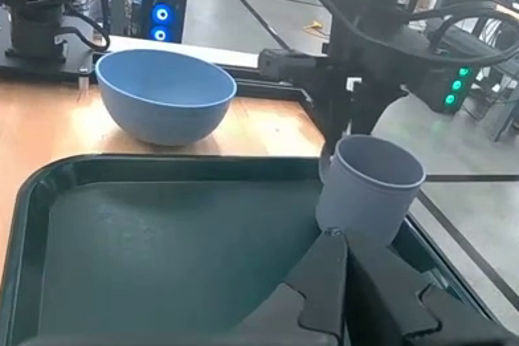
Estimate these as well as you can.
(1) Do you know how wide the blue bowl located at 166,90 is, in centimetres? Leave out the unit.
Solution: 12.6
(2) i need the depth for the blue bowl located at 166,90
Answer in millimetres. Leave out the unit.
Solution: 532
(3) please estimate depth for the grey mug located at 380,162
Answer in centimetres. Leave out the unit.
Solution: 43.2
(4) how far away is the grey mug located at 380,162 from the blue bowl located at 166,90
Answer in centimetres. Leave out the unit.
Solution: 28.4
